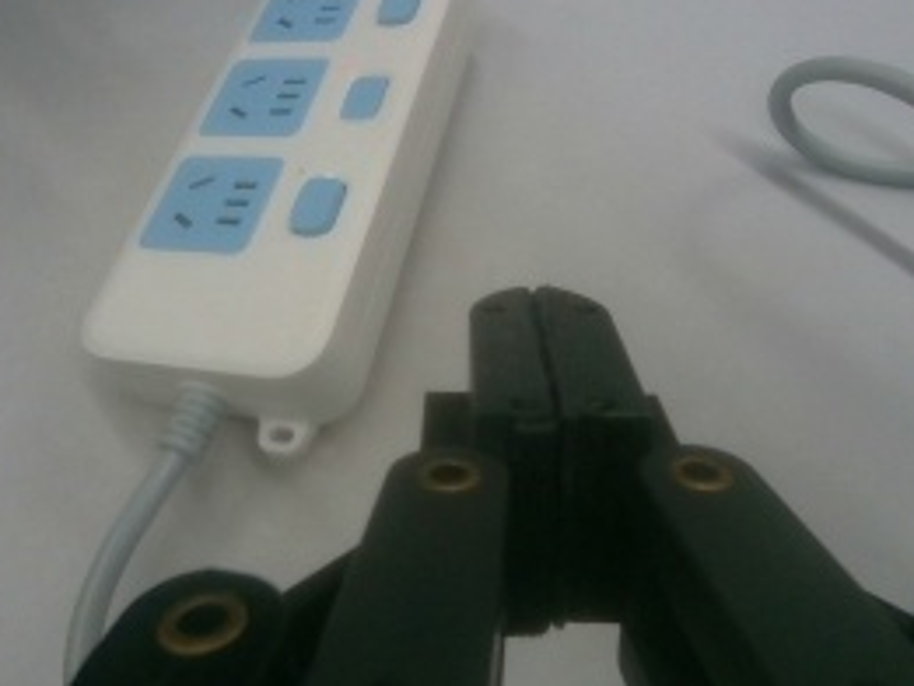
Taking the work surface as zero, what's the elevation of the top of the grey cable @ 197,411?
3 cm.

